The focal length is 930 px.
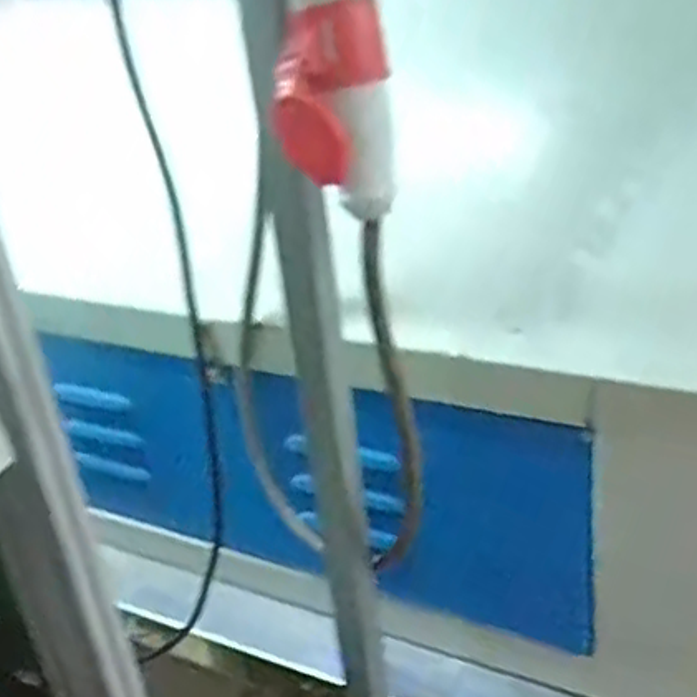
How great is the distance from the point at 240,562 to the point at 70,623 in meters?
0.40

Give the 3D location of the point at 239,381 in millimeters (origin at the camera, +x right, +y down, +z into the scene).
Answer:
(-107, 32, 902)

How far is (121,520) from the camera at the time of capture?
1.10 metres

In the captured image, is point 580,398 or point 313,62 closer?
point 313,62

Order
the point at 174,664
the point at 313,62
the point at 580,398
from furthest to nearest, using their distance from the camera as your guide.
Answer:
the point at 174,664 → the point at 580,398 → the point at 313,62

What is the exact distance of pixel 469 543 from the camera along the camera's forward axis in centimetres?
86.1

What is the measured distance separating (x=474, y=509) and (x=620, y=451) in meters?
0.16

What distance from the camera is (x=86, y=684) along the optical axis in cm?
66.3

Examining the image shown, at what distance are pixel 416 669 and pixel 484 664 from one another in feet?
0.22

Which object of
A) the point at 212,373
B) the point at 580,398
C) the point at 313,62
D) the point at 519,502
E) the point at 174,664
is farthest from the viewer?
the point at 174,664

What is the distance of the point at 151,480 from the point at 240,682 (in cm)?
25.8

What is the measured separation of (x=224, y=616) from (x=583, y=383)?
0.57 meters

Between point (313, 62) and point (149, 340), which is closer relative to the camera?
point (313, 62)

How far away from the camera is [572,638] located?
2.826ft

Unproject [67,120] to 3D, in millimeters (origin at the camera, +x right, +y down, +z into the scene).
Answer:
(-252, -204, 831)

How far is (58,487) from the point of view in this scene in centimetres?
58.6

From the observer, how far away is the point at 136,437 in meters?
1.05

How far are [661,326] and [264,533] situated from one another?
52.5cm

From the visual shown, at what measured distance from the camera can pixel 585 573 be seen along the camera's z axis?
83.1 centimetres

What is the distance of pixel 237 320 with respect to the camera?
0.88 metres

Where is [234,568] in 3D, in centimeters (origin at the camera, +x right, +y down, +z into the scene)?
(-13.1, 25.2, 104.5)

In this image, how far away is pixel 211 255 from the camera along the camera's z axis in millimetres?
833
